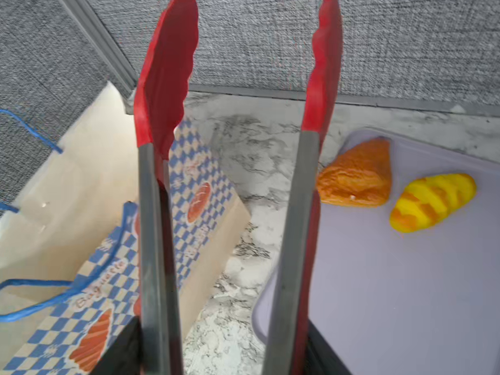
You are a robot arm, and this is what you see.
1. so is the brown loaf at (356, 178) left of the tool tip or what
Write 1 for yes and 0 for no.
0
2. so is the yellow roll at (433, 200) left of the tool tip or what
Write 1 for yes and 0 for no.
0
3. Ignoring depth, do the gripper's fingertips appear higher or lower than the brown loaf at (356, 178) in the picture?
lower
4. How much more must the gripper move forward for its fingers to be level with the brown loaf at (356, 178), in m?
0.322 metres
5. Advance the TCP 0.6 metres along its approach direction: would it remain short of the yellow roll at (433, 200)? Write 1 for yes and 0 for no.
0
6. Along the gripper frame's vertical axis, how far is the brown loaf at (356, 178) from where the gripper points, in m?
down by 0.106 metres
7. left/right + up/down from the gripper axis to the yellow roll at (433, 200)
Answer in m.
right by 0.288 metres, then down by 0.110 metres
